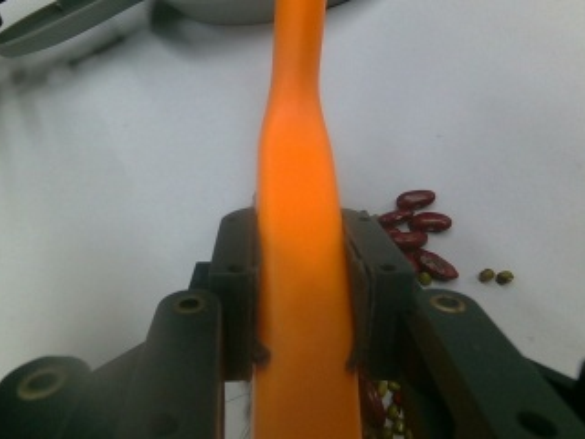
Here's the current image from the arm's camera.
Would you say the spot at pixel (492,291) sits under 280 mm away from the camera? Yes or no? Yes.
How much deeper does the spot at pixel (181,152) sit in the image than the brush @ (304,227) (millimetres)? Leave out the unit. 126
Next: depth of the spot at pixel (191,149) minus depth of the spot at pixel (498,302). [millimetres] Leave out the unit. 67
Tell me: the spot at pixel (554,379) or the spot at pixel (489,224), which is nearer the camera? spot at pixel (554,379)
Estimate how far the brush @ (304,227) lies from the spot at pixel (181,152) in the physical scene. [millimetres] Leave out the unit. 146
